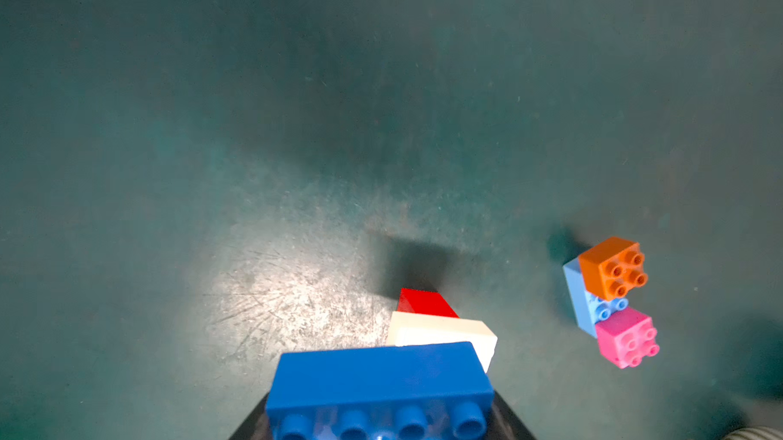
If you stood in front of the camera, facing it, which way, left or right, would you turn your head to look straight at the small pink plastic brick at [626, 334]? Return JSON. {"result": "left"}
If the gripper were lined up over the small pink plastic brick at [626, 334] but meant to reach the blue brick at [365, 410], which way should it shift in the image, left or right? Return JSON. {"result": "left"}
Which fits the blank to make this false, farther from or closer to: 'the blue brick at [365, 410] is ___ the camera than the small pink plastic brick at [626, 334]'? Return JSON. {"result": "farther from"}
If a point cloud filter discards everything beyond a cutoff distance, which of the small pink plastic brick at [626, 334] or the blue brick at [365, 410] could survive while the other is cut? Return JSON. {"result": "the blue brick"}
